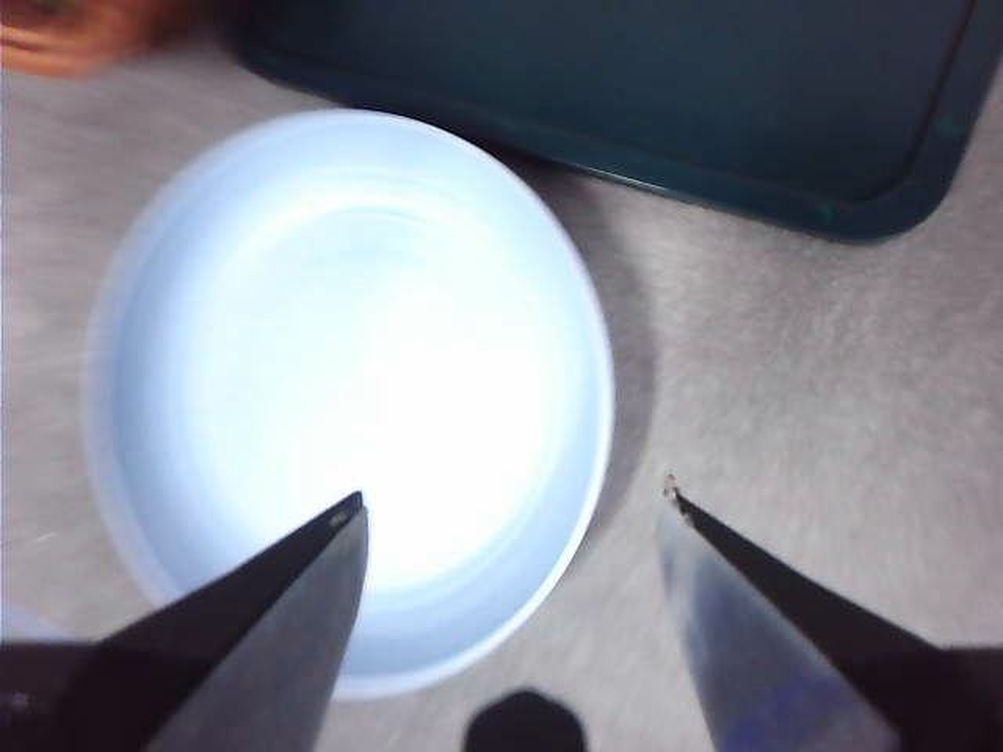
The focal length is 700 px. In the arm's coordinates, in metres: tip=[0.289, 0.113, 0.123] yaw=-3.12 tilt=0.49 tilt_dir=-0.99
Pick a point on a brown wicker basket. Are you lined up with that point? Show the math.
Brown wicker basket: at (47, 38)
Going straight down, the gripper lands at: (597, 464)
Gap right in the image ≈ -0.185 m
Gap up in the image ≈ 0.143 m
Image right, in the arm's axes = (cos(yaw), sin(yaw)) = (cos(-3.12), sin(-3.12)) = (-1.000, -0.022)
Image up, in the arm's axes = (-sin(yaw), cos(yaw)) = (0.022, -1.000)
Move = gap right × image right + gap up × image up = -0.185 × (-1.000, -0.022) + 0.143 × (0.022, -1.000) = (0.188, -0.139) m
Goal = tip + move = (0.289, 0.113) + (0.188, -0.139) = (0.477, -0.026) m
Length of the move = √(0.188² + (-0.139)²) = 0.234 m
Lined up (within 0.02 m)? 0.234 ≥ 0.02, so no
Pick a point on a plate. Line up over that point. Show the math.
Plate: at (347, 306)
Going straight down, the gripper lands at: (597, 464)
Gap right in the image ≈ -0.099 m
Gap up in the image ≈ 0.056 m
Image right, in the arm's axes = (cos(yaw), sin(yaw)) = (cos(-3.12), sin(-3.12)) = (-1.000, -0.022)
Image up, in the arm's axes = (-sin(yaw), cos(yaw)) = (0.022, -1.000)
Move = gap right × image right + gap up × image up = -0.099 × (-1.000, -0.022) + 0.056 × (0.022, -1.000) = (0.100, -0.054) m
Goal = tip + move = (0.289, 0.113) + (0.100, -0.054) = (0.389, 0.059) m
Length of the move = √(0.100² + (-0.054)²) = 0.114 m
Lined up before the move (within 0.02 m)? 0.114 ≥ 0.02, so no
